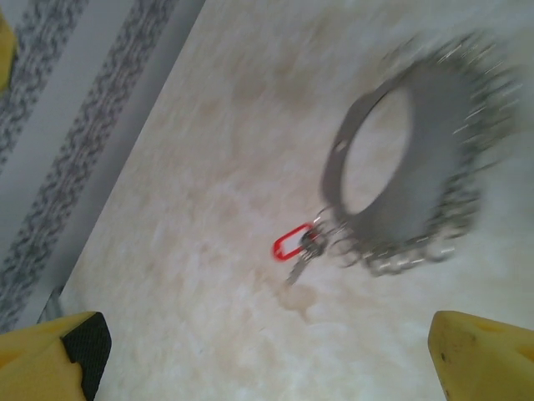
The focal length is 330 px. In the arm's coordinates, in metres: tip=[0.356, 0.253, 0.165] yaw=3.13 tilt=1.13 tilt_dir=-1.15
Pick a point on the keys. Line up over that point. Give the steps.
Keys: pixel (294, 242)
Going straight down, the gripper lands at: (440, 355)
Gap right in the image ≈ -0.102 m
Gap up in the image ≈ 0.101 m
Image right, in the arm's axes = (cos(yaw), sin(yaw)) = (cos(3.13), sin(3.13)) = (-1.000, 0.012)
Image up, in the arm's axes = (-sin(yaw), cos(yaw)) = (-0.012, -1.000)
Move = gap right * image right + gap up * image up = -0.102 * (-1.000, 0.012) + 0.101 * (-0.012, -1.000) = (0.101, -0.102) m
Target = tip + move = (0.356, 0.253) + (0.101, -0.102) = (0.457, 0.151) m
Distance to move = sqrt(0.101^2 + (-0.102)^2) = 0.144 m
Lined up already (within 0.02 m)? 0.144 >= 0.02, so no
